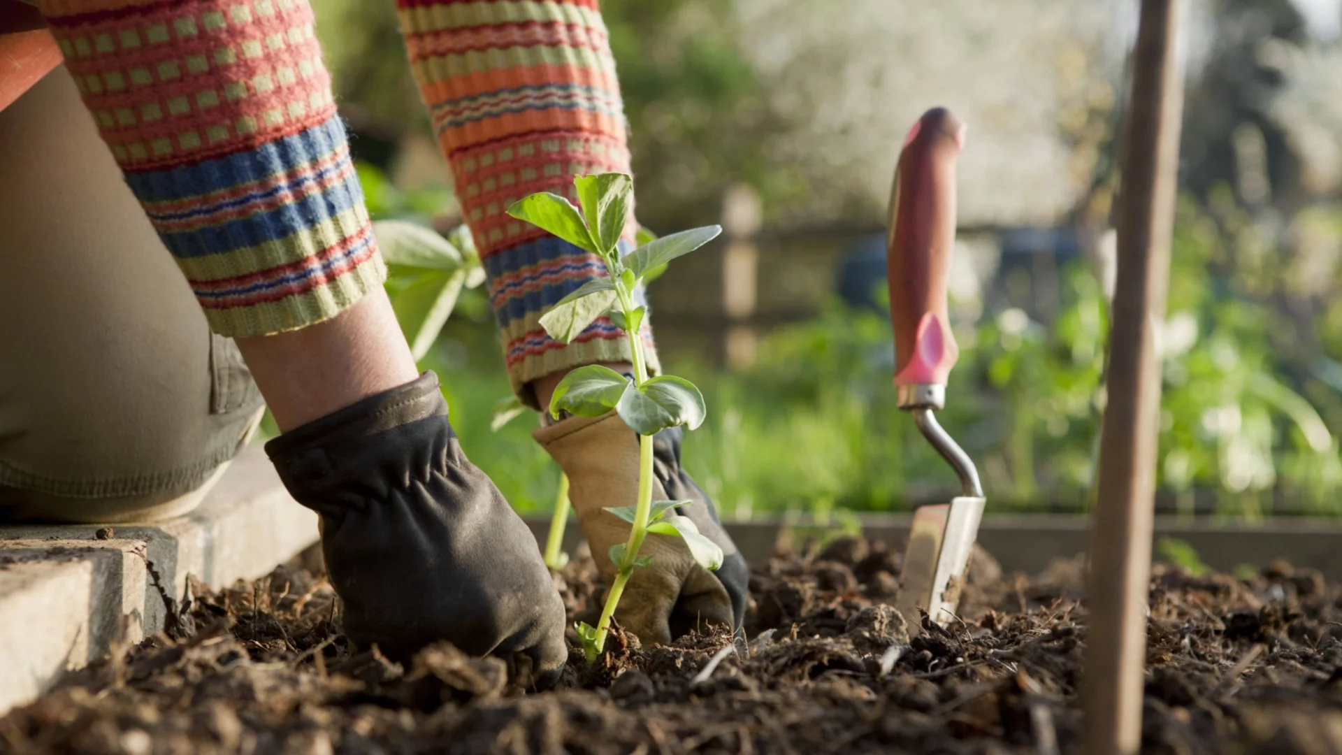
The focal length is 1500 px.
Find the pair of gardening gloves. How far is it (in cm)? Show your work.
Location: (479, 546)
Edge pixels: (286, 485), (745, 586)
Span in pixels = sqrt((745 - 286)**2 + (586 - 485)**2) = 470 px
Actual span ~ 19.5 cm
Distance = focal length * actual span / span in pixels = 1500 * 19.5 / 470 = 62.2 cm
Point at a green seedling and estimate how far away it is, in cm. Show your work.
Location: (609, 383)
Edge pixels: (593, 177), (602, 649)
Span in pixels = sqrt((602 - 593)**2 + (649 - 177)**2) = 472 px
Actual span ~ 20.3 cm
Distance = focal length * actual span / span in pixels = 1500 * 20.3 / 472 = 64.5 cm
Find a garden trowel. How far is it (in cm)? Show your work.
Location: (930, 354)
Edge pixels: (922, 119), (939, 619)
Span in pixels = sqrt((939 - 922)**2 + (619 - 119)**2) = 500 px
Actual span ~ 25.5 cm
Distance = focal length * actual span / span in pixels = 1500 * 25.5 / 500 = 76.5 cm
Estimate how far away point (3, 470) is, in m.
0.754
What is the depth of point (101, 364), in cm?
76.7
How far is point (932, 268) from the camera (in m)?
0.754
